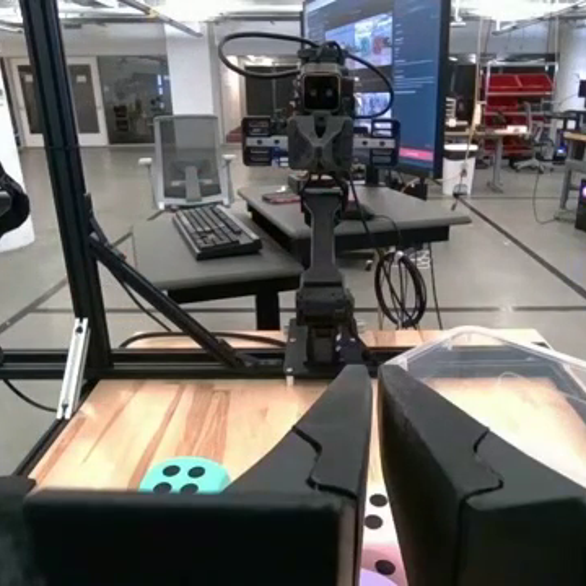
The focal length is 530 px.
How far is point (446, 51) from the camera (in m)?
0.973
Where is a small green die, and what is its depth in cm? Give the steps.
Pixel: (189, 474)
Edge pixels: (145, 475), (228, 475)
Apparent size = 228 - 145 = 83 px
True size ≈ 8.1 cm
Distance from the camera = focal length × true size / apparent size = 530 × 8.1 / 83 = 51.7 cm
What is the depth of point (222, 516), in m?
0.034
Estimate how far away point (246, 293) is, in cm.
113.1
